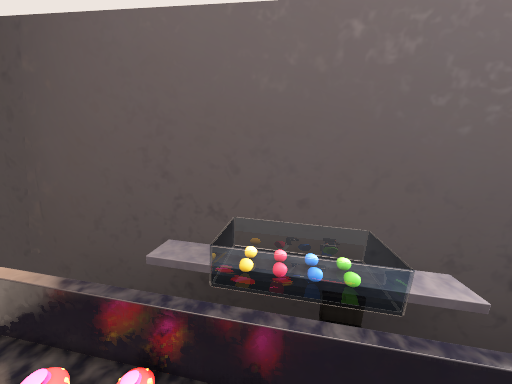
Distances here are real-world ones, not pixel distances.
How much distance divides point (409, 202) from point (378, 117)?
0.306 meters

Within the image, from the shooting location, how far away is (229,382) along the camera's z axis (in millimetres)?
440

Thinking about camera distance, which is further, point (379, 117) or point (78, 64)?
point (78, 64)

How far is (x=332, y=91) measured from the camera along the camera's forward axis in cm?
61.5

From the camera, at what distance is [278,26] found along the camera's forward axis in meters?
0.604

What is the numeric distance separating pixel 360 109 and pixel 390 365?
65.9cm

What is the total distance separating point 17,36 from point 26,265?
104.6cm

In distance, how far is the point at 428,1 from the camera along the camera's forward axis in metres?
0.537

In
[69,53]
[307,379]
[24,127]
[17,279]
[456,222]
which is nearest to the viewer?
[307,379]

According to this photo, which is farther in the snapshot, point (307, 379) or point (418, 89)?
point (418, 89)

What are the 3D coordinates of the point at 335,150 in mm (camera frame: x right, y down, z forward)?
(273, -142, 647)

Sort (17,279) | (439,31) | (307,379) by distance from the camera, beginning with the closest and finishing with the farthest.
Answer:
1. (307,379)
2. (17,279)
3. (439,31)

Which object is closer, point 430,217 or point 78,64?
point 430,217

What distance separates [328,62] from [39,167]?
126.3 cm

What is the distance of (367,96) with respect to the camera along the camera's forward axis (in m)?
0.603

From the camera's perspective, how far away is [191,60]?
663 millimetres

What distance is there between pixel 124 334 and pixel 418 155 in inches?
38.63

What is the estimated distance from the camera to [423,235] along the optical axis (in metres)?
0.655

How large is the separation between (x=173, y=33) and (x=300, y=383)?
1.069 m

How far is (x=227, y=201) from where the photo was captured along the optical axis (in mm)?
741

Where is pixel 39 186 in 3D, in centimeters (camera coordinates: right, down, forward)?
(-99.3, -2.5, 86.5)

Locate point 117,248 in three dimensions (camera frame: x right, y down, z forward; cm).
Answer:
(-63.4, 25.9, 86.4)

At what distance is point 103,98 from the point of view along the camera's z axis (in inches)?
29.07
